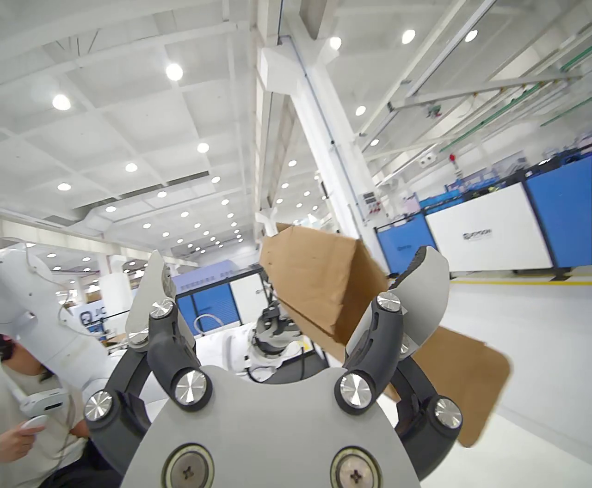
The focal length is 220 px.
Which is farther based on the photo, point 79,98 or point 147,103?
point 147,103

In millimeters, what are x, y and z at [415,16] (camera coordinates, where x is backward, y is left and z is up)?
(-2829, -2001, 3254)

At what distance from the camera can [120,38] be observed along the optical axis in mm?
2306

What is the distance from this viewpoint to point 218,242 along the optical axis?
275.44 inches

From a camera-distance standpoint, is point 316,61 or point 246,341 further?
point 316,61

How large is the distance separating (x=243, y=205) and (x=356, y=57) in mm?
4432

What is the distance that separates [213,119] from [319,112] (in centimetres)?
208.8

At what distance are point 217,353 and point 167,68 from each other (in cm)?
369.7

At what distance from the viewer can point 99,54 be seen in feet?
7.661

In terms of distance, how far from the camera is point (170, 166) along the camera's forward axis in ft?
14.398

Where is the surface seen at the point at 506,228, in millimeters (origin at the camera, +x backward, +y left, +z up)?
(-2194, -2489, 140)

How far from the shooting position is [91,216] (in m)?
4.688

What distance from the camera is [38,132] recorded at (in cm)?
277.4

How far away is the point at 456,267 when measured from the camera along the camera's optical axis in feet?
9.278

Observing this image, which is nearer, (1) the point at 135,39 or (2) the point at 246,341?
(2) the point at 246,341

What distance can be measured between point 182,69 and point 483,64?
16.712ft

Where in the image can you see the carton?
[314,277]

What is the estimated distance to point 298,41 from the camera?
2585mm
